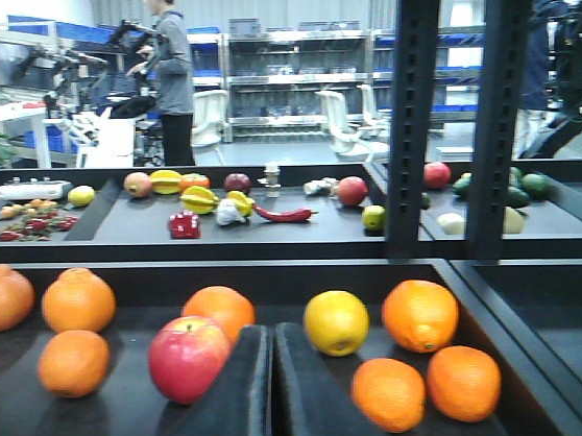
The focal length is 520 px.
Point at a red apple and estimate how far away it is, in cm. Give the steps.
Location: (189, 352)
Opposite edges: (161, 392), (211, 320)
Apparent span = sqrt((211 - 161)^2 + (392 - 320)^2) = 88 px
Physical span: about 9.1 cm
Distance from the camera = focal length * physical span / apparent span = 520 * 9.1 / 88 = 53.8 cm
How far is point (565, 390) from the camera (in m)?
0.51
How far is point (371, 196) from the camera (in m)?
1.31
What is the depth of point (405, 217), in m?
0.80
